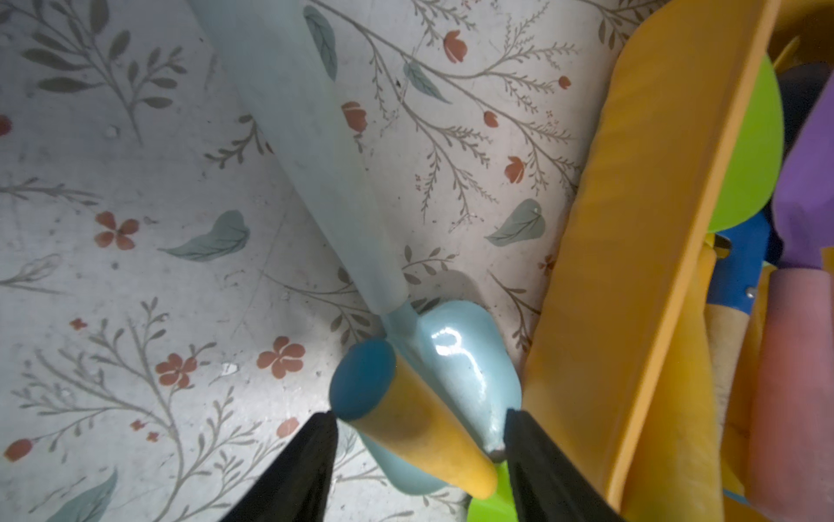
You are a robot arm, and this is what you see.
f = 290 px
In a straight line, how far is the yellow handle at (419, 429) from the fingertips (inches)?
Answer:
Around 0.1in to the yellow handle at (419, 429).
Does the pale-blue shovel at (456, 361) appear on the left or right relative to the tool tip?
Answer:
Easy: right.
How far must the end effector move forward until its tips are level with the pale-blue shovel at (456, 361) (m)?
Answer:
Looks like 0.034m.
